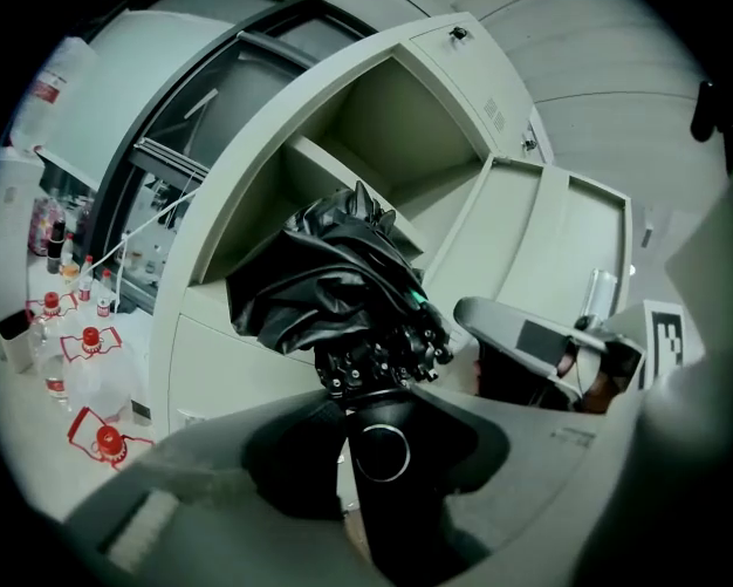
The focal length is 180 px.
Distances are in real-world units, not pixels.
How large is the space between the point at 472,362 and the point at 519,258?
14.1 centimetres

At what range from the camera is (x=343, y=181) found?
205 millimetres

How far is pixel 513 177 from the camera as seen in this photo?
209 mm

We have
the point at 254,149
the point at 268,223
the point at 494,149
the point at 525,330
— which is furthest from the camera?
the point at 268,223

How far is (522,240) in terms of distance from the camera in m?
0.179

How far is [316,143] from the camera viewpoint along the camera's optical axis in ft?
1.372

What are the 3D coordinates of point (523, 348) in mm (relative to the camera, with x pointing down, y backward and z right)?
(33, -83, 95)

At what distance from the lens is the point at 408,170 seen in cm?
42.8

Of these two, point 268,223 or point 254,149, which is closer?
point 254,149

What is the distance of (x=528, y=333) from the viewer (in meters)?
0.083

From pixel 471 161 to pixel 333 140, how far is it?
1.339 ft

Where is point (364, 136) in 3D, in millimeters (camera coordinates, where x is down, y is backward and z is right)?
(-419, -379, -5)

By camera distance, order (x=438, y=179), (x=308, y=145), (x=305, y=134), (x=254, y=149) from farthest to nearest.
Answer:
(x=438, y=179)
(x=305, y=134)
(x=308, y=145)
(x=254, y=149)

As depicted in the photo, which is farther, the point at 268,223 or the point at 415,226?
the point at 268,223

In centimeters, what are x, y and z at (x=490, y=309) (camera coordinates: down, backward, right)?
(1.1, -10.3, 8.2)

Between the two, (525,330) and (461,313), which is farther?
(461,313)

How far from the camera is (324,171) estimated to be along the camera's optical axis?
0.199 metres

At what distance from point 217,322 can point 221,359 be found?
0.043 meters

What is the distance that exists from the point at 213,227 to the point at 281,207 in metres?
0.381

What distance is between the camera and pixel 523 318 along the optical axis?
0.287 ft

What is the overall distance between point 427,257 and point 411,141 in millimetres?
284

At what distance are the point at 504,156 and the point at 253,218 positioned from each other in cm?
51.2

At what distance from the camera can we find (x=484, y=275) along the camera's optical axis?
0.672ft
